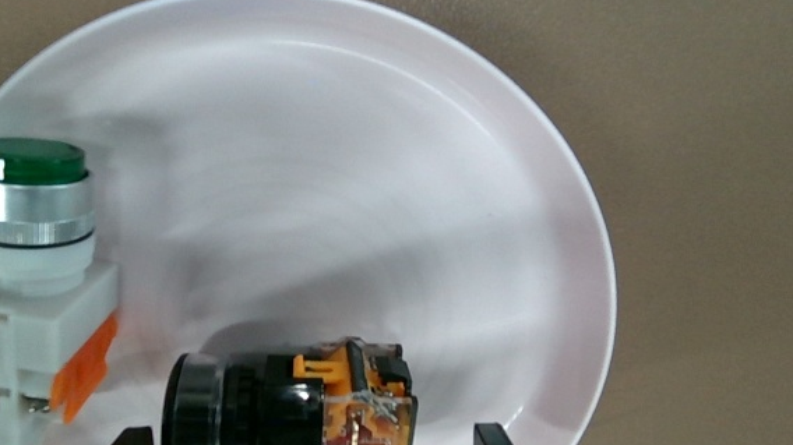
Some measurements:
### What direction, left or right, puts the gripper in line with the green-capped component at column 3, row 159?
Left

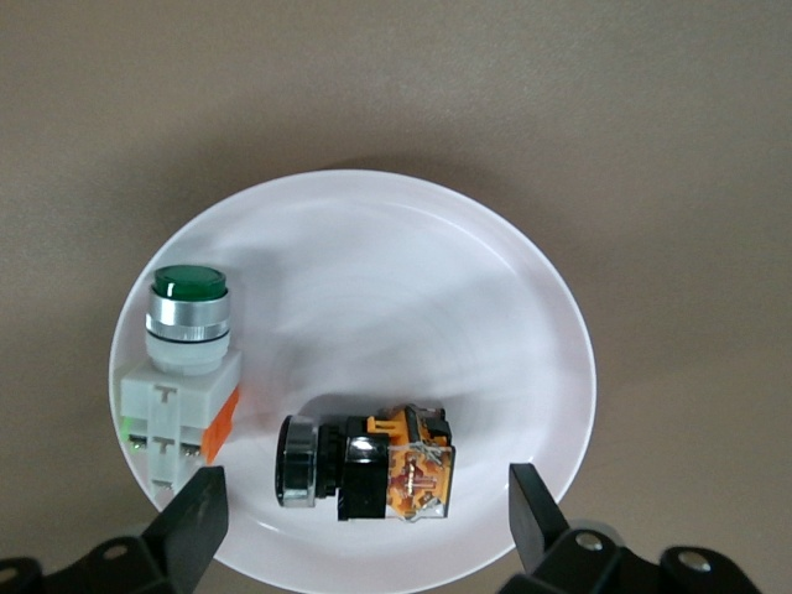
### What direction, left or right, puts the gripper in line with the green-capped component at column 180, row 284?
Left

